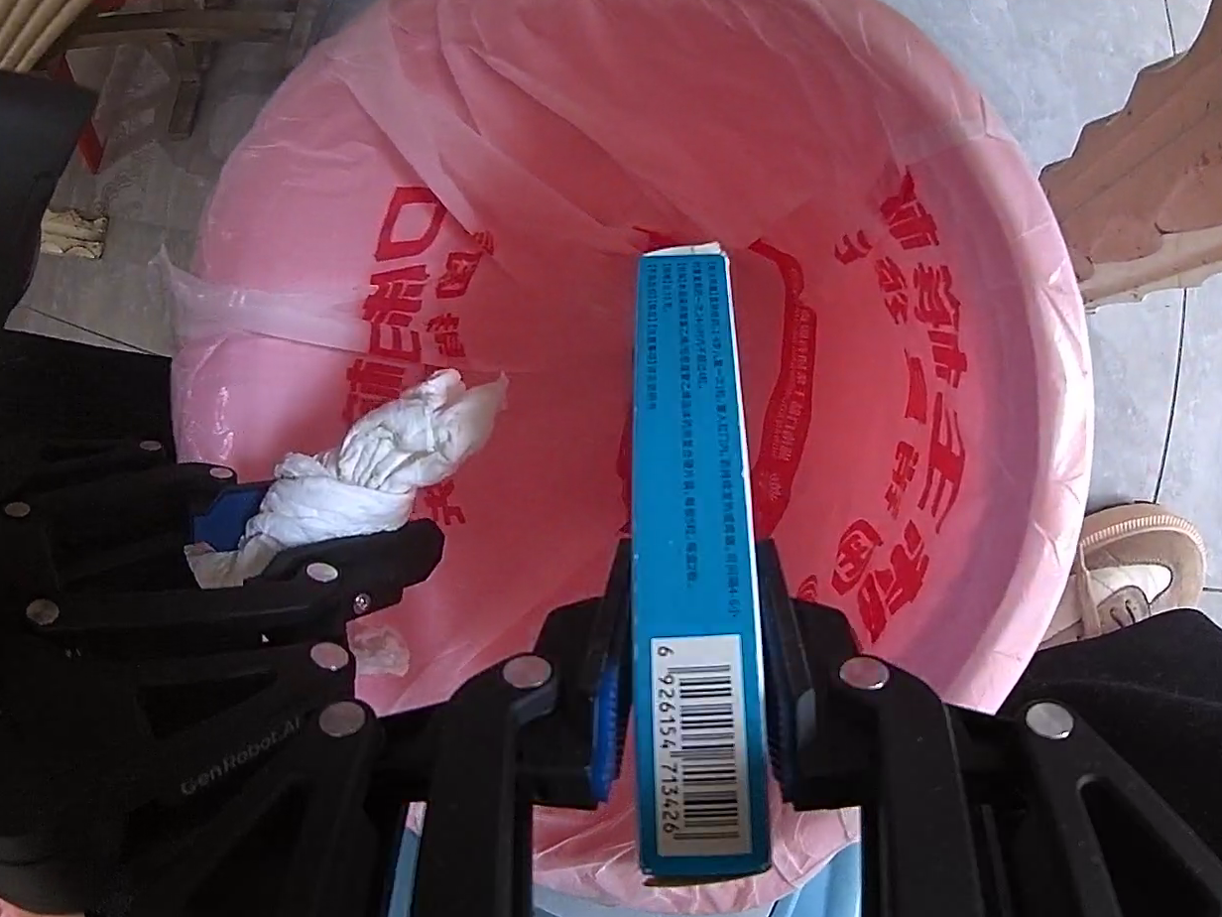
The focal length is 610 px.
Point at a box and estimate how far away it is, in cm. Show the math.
Location: (694, 530)
Edge pixels: (630, 567), (760, 562)
Span in the image = √((760 − 630)² + (567 − 562)²) = 130 px
Real span ≈ 1.9 cm
Distance from the camera = focal length × real span ÷ span in the image = 610 × 1.9 ÷ 130 = 8.9 cm
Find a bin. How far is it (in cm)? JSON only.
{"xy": [886, 82], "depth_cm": 11.2}
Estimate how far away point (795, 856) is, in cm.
11.2
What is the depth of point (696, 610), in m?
0.08
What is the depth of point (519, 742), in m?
0.07
